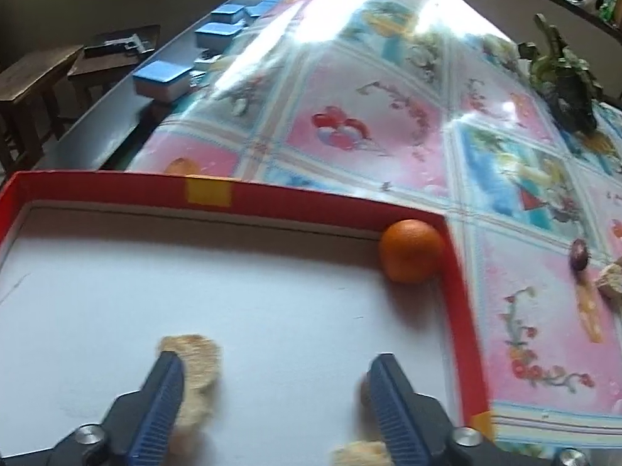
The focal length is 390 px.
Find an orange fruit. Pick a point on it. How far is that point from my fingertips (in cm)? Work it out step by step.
Where the fingertips would meet: at (274, 371), depth ≈ 13.1 cm
Orange fruit: at (411, 246), depth ≈ 18.9 cm
Ahead = object depth - fingertip depth = 18.9 - 13.1 = 5.8 cm
Right of the fingertips ≈ 6.9 cm
Down from the fingertips ≈ -4.7 cm
Straight-line distance = √(ahead² + right² + down²) = √(5.8² + 6.9² + (-4.7)²) = 10.2 cm
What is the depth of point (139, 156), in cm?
24.0
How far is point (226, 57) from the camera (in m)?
0.295
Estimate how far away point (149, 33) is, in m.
1.065
